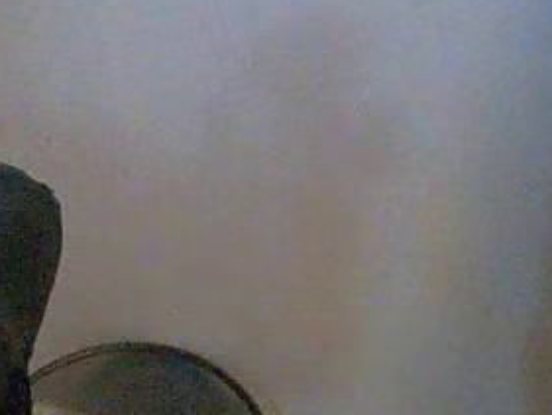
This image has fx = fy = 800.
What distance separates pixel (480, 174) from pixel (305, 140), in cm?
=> 10.8 cm
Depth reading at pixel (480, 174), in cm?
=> 48.6 cm
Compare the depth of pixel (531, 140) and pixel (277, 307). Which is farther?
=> pixel (277, 307)
